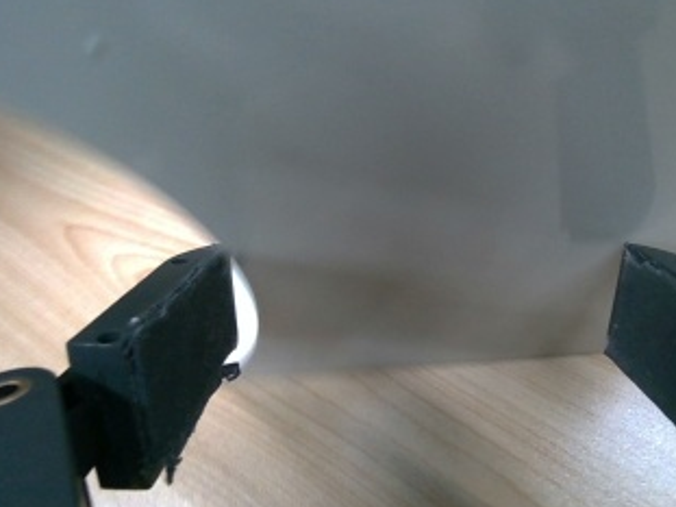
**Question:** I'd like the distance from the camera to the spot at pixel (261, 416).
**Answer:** 14.4 centimetres.

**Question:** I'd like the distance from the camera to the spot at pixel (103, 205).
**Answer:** 20.8 centimetres.

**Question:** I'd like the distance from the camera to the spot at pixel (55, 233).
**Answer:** 20.3 centimetres.

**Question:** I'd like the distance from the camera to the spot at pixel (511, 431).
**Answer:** 12.8 centimetres.

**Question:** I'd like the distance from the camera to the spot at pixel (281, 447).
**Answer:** 13.8 centimetres.

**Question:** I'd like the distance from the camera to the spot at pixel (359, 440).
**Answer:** 13.5 centimetres.

